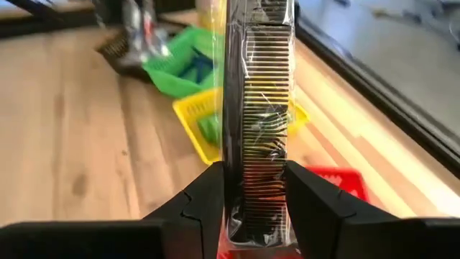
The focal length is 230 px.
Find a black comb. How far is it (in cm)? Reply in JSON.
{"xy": [257, 79], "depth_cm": 9.8}
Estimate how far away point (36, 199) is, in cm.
29.3
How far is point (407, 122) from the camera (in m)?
0.389
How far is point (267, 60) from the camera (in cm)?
9.8
